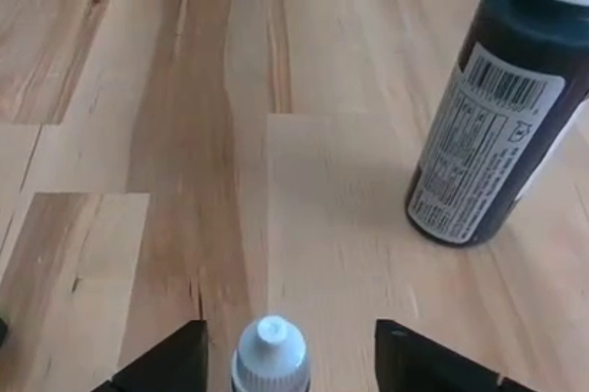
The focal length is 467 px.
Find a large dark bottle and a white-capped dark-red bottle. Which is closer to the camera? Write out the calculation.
Large dark bottle: at (513, 114), depth ≈ 11.7 cm
White-capped dark-red bottle: at (269, 378), depth ≈ 9.1 cm
Comparison: 9.1 < 11.7
Closer: white-capped dark-red bottle
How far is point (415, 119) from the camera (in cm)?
20.0
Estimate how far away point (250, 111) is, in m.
0.20
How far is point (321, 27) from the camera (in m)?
0.24
